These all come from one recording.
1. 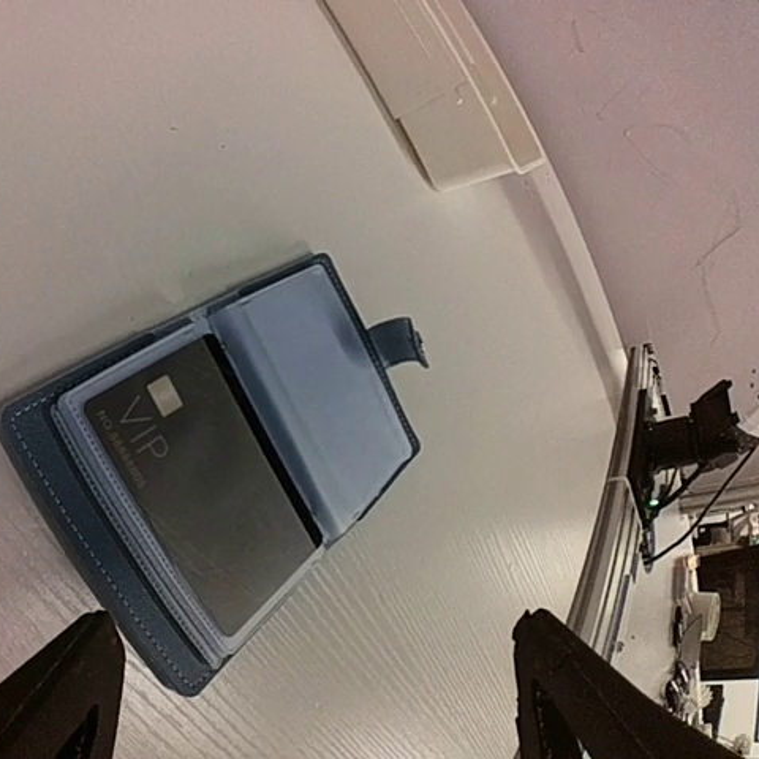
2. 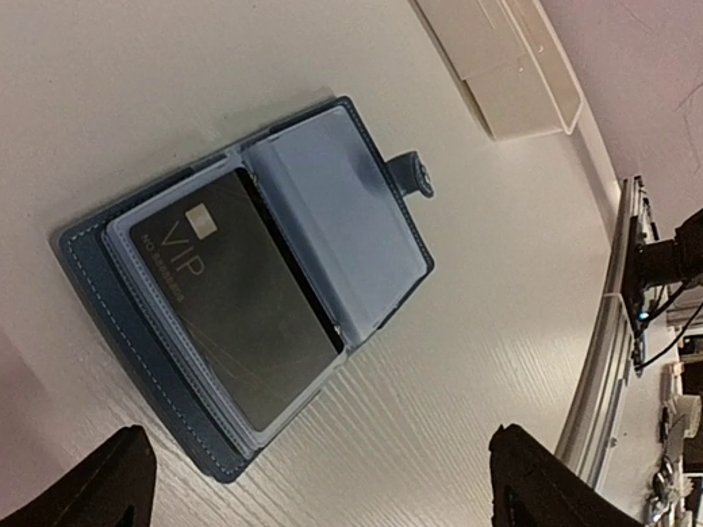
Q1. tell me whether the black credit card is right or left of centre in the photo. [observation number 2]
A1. left

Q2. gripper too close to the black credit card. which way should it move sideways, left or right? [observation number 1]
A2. right

